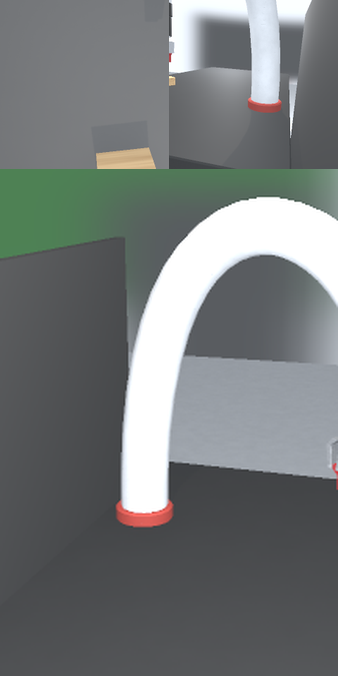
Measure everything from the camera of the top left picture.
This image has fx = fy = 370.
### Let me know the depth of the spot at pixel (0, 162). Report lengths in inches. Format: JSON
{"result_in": 8.3}

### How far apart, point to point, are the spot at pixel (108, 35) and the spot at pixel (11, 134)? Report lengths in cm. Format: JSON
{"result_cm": 7.7}

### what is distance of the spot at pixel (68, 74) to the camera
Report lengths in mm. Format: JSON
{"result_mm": 192}

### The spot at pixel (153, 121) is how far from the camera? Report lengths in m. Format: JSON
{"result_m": 0.202}

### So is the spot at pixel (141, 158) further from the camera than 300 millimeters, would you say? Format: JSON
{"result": false}

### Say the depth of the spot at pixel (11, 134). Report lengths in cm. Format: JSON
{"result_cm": 20.4}

